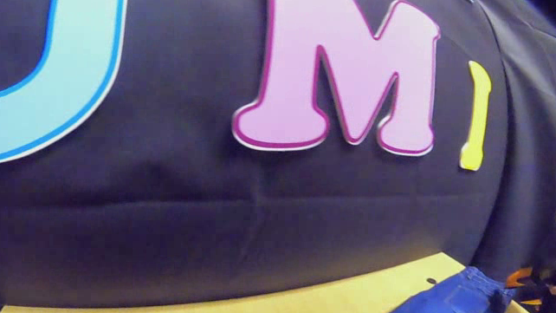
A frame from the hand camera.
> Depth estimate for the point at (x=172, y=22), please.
About 21.9 cm.
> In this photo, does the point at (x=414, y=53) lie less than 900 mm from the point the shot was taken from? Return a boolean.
true
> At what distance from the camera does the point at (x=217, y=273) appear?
It's roughly 37.5 cm from the lens.
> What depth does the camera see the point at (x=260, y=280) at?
It's about 42.2 cm away.
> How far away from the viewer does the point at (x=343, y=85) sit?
Looks like 31.7 cm.
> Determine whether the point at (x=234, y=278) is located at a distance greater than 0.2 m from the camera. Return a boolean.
true
